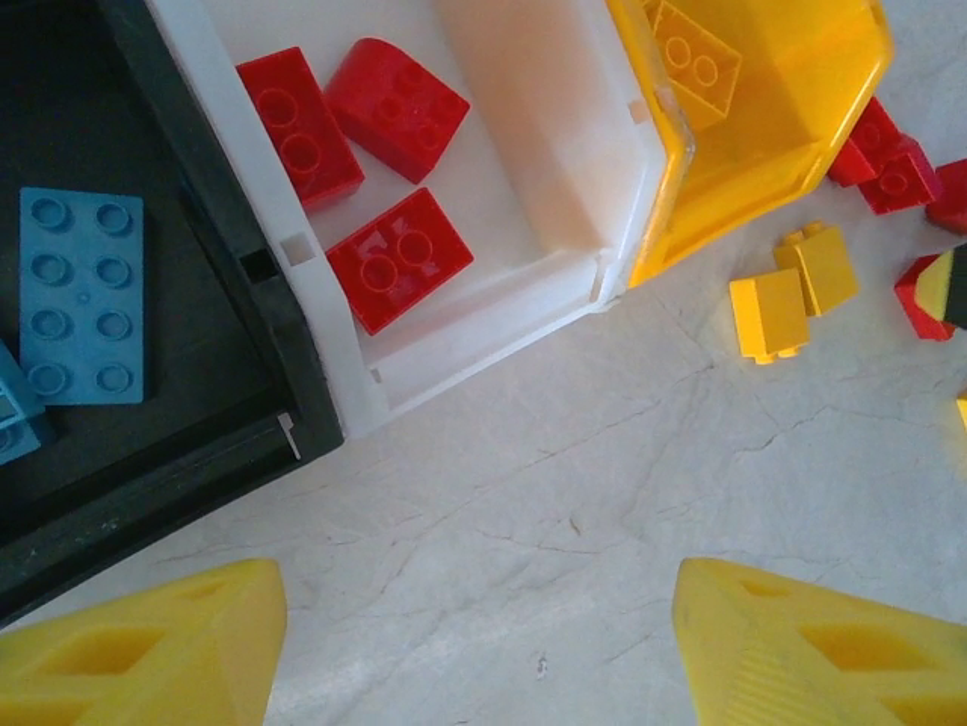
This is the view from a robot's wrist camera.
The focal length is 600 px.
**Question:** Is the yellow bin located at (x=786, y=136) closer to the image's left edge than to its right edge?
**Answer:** no

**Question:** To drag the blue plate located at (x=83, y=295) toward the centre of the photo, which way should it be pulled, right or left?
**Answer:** right

